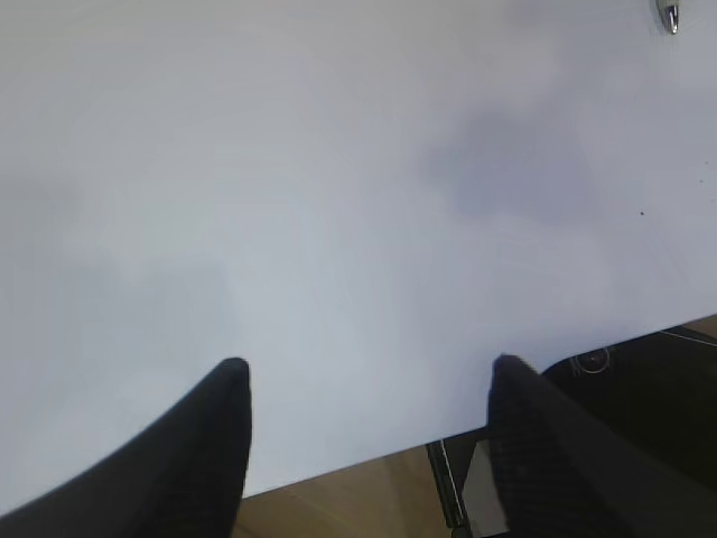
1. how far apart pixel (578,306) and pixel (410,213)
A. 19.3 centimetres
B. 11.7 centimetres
B
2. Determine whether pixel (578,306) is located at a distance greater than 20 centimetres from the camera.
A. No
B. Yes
B
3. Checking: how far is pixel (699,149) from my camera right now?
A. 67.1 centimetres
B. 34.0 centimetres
B
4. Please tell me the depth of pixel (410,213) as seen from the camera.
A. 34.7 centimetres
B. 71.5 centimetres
A
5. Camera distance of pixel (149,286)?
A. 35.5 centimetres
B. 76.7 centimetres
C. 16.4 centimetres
A
